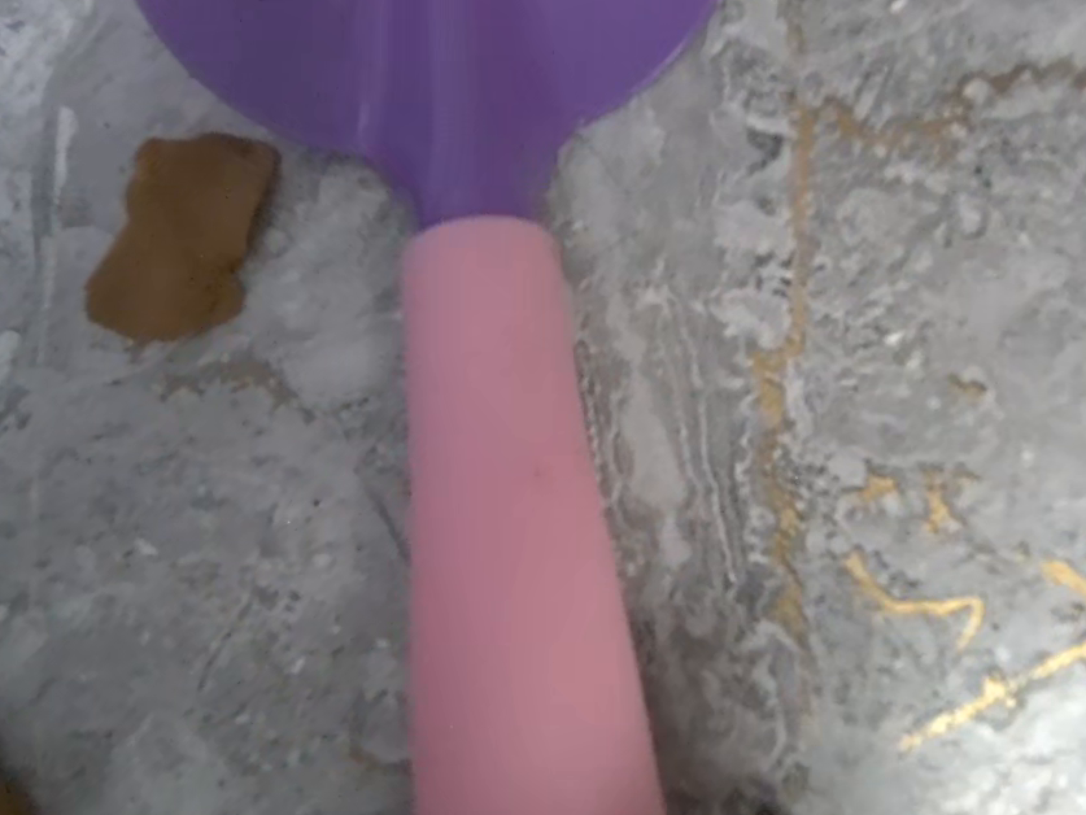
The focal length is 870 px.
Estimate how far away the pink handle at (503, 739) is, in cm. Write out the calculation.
Real size ≈ 2.2 cm
Endpoints: (411, 747), (650, 728)
Apparent size = √((650 - 411)² + (747 - 728)²) = 240 px
Distance from the camera = focal length · real size / apparent size = 870 · 2.2 / 240 = 8.0 cm
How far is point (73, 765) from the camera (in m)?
0.109
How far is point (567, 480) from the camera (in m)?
0.083
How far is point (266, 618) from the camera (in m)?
0.106
